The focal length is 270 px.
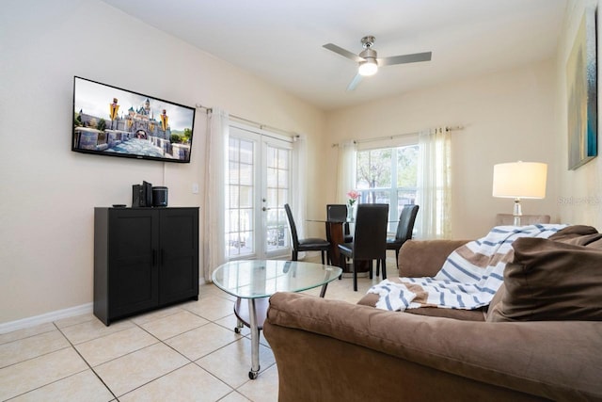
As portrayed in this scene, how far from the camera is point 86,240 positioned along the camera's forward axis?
245cm

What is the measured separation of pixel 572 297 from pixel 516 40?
3563 millimetres

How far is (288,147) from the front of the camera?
15.3 feet

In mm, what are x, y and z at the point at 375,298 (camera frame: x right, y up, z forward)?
(417, -546, 1527)

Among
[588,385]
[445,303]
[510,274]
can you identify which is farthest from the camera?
[445,303]

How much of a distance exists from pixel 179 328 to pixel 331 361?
177 centimetres

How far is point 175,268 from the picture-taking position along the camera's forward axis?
2615mm

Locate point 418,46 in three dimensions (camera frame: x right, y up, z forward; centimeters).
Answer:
(136, 179, 317)

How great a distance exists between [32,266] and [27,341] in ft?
1.87

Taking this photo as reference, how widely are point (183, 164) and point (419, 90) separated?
369 centimetres

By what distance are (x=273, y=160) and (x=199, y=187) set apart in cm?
146

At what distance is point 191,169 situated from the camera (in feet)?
10.6

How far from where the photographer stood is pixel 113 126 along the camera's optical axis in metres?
2.47

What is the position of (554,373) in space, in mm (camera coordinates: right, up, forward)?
(499, -339, 538)

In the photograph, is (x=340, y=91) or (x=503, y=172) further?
(x=340, y=91)

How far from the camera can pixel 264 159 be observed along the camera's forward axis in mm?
4238

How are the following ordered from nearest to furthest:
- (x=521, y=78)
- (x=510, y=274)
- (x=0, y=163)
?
(x=510, y=274) → (x=0, y=163) → (x=521, y=78)

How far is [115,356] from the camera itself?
175cm

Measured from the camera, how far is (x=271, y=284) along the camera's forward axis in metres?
1.88

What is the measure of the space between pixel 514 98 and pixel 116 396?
16.4 feet

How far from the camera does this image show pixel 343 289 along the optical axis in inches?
123

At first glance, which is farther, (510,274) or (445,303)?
(445,303)

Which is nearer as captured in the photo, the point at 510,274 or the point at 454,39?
the point at 510,274
